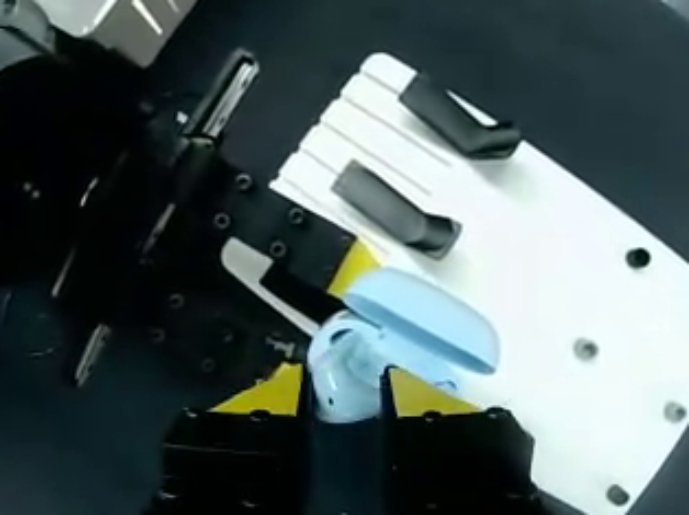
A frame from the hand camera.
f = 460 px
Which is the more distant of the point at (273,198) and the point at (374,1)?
the point at (374,1)
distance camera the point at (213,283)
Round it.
0.15 m
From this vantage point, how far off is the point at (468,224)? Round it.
0.25 m
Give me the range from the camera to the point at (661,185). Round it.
0.24 m
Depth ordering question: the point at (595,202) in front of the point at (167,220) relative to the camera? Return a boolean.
false
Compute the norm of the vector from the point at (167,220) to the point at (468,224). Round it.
0.16 m
